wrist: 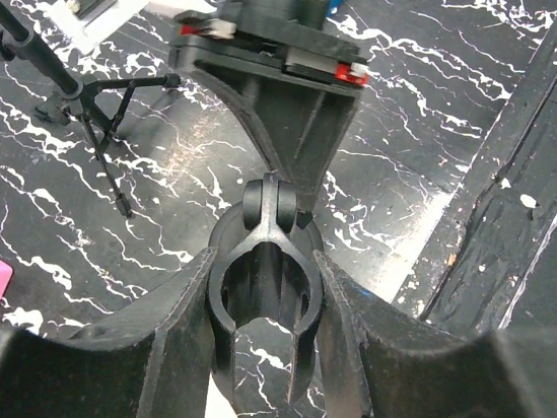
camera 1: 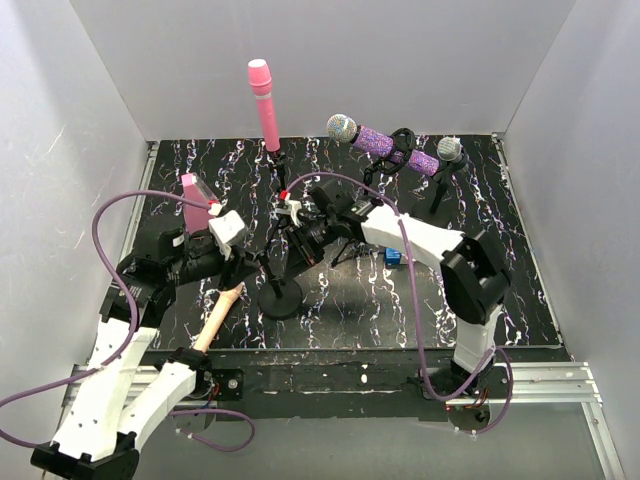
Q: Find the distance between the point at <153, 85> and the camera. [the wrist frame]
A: 0.451m
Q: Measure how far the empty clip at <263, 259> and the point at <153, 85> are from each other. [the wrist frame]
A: 0.382m
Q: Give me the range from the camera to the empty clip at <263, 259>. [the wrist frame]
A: 0.131m
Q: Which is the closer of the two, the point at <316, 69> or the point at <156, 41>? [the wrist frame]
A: the point at <316, 69>
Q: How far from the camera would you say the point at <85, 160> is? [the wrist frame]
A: 0.429m
